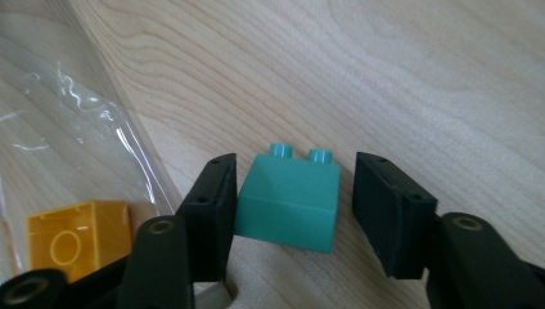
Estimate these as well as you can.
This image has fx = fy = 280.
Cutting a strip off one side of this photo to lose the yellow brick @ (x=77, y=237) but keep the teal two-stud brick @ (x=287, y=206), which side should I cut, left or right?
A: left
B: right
A

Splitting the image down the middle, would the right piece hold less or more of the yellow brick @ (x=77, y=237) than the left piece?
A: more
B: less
B

